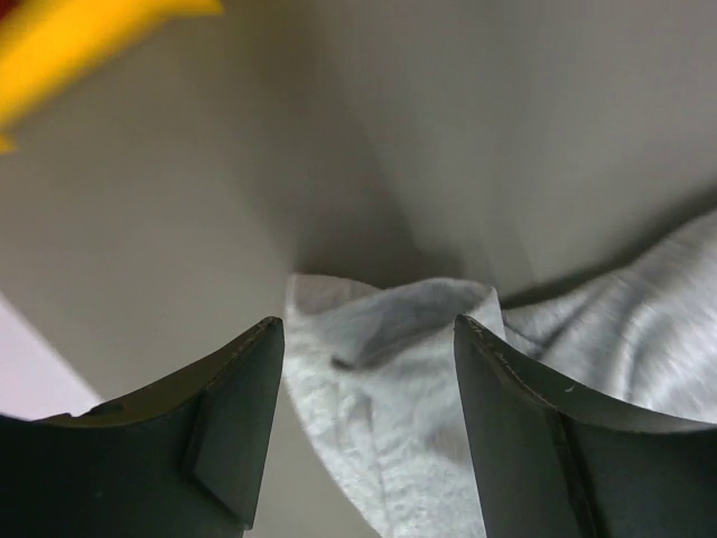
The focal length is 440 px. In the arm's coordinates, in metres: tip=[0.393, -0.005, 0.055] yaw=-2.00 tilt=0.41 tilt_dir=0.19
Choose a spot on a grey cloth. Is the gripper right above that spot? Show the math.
Grey cloth: at (370, 370)
Spot straight below the gripper: (392, 265)
Error right in the picture ≈ -0.007 m
Error up in the picture ≈ -0.050 m
Picture right, in the arm's axes = (cos(yaw), sin(yaw)) = (cos(-2.00), sin(-2.00)) = (-0.416, -0.909)
Picture up, in the arm's axes = (-sin(yaw), cos(yaw)) = (0.909, -0.416)
Move = error right · picture right + error up · picture up = -0.007 · (-0.416, -0.909) + (-0.050) · (0.909, -0.416) = (-0.043, 0.027) m
Goal = tip + move = (0.393, -0.005) + (-0.043, 0.027) = (0.350, 0.022) m
Length of the move = √((-0.043)² + 0.027²) = 0.051 m
Lined up (within 0.02 m)? 0.051 ≥ 0.02, so no
